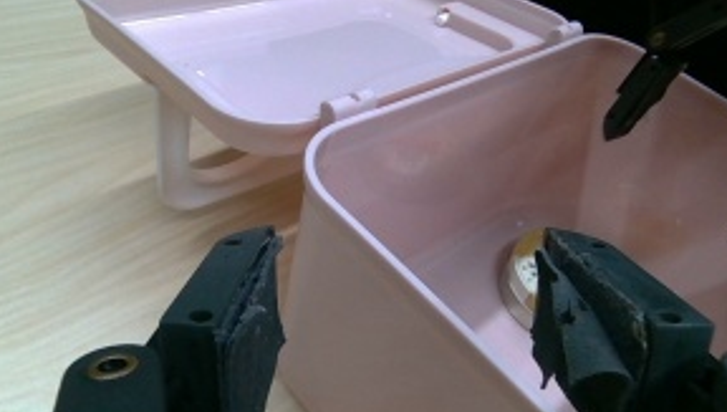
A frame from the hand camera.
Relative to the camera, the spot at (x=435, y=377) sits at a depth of 15.0 cm.
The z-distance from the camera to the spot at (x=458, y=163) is 26.5 cm.
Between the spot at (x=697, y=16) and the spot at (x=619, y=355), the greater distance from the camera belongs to the spot at (x=697, y=16).
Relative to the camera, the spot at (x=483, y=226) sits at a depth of 34.8 cm.
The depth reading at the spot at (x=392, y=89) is 21.1 cm.
